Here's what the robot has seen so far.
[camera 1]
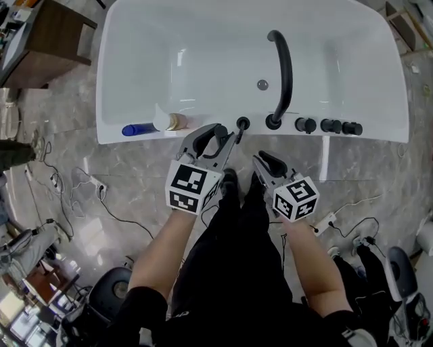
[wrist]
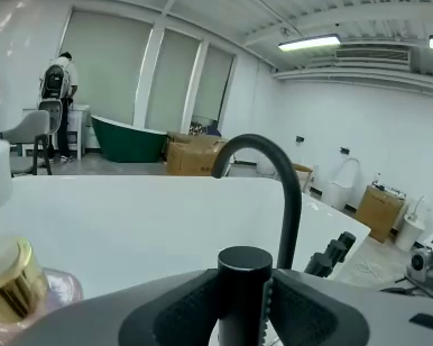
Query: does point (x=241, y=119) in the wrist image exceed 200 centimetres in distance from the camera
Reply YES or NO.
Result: YES
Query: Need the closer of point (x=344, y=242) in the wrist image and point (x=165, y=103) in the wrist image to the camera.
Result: point (x=344, y=242) in the wrist image
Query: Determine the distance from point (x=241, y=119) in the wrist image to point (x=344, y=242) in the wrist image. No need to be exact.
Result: 417 centimetres
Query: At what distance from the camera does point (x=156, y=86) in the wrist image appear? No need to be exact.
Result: 323 centimetres
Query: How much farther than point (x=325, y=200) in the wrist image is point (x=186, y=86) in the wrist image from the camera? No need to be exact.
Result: 92 centimetres
